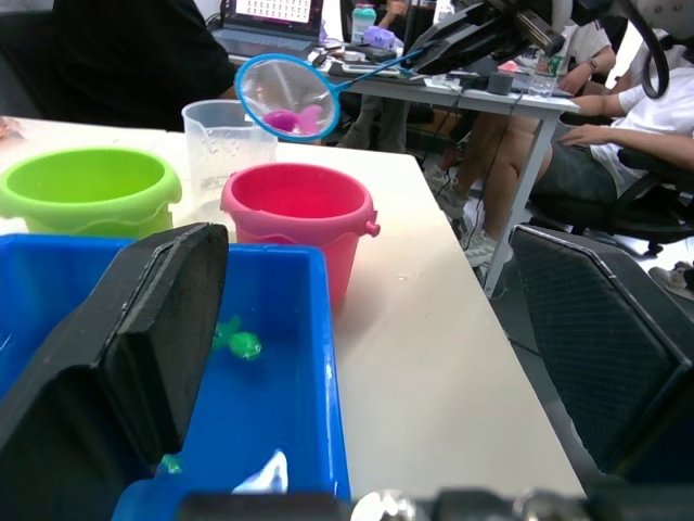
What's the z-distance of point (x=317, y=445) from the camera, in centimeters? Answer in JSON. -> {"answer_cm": 18.0}
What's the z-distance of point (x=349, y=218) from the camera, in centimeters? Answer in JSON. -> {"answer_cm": 30.8}
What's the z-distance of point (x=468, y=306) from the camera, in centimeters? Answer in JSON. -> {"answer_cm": 38.5}
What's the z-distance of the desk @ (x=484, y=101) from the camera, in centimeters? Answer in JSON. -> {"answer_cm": 118.8}
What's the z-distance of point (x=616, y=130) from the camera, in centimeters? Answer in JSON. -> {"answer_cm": 125.6}
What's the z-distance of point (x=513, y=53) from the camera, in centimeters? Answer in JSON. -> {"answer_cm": 31.3}
